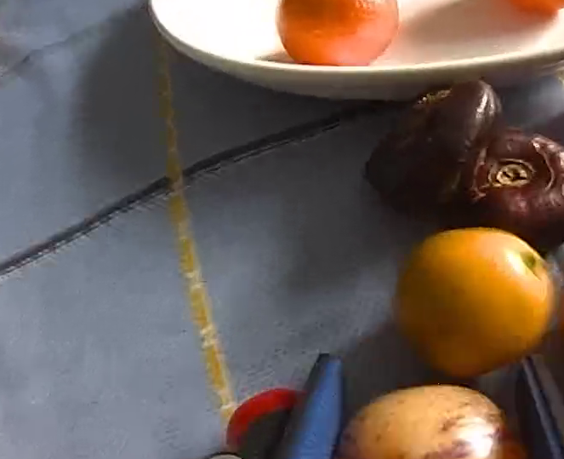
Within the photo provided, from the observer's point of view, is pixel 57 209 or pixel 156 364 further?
pixel 57 209

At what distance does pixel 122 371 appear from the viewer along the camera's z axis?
160 mm

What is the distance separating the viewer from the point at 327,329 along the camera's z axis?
5.84 inches

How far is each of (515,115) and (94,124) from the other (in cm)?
18.7

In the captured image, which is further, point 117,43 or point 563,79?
point 117,43

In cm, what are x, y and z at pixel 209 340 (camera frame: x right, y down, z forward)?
(-2.3, 3.3, 15.7)

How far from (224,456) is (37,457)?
106 mm

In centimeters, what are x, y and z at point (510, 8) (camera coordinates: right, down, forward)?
(9.6, -10.1, 20.2)

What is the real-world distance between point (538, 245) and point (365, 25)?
0.318 feet

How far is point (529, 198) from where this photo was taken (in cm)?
13.1

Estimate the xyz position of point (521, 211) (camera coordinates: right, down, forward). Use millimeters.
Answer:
(64, -5, 130)

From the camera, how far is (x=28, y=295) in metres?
0.190

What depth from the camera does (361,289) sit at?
6.00 inches

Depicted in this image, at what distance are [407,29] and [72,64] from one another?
0.193m

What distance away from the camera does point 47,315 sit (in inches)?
7.17

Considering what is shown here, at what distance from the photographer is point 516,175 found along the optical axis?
0.454ft

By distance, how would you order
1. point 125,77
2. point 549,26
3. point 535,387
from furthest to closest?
point 125,77 > point 549,26 > point 535,387

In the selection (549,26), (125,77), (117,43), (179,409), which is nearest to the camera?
(179,409)

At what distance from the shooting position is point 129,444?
0.146 meters

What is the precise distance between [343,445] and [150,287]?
9.6cm

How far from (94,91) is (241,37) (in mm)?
85

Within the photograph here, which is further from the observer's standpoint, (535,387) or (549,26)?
(549,26)

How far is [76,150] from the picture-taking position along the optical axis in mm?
230
